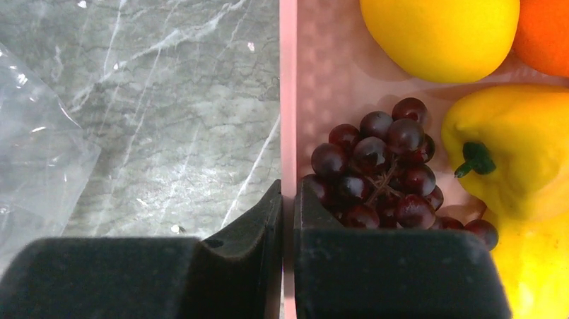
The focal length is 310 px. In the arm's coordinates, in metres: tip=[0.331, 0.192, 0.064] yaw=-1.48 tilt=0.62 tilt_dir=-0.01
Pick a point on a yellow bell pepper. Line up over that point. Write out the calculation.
Yellow bell pepper: pixel (521, 128)
Spot straight below the gripper: (291, 162)
Gap right in the image ≈ 0.110 m
Gap up in the image ≈ 0.028 m
Image right, in the arm's axes = (cos(yaw), sin(yaw)) = (cos(-1.48), sin(-1.48)) = (0.091, -0.996)
Image up, in the arm's axes = (-sin(yaw), cos(yaw)) = (0.996, 0.091)
Move = gap right × image right + gap up × image up = 0.110 × (0.091, -0.996) + 0.028 × (0.996, 0.091) = (0.038, -0.107) m
New position = tip + move = (0.331, 0.192) + (0.038, -0.107) = (0.369, 0.085) m
Length of the move = √(0.038² + (-0.107)²) = 0.114 m
Already lined up (within 0.02 m)? 0.114 ≥ 0.02, so no
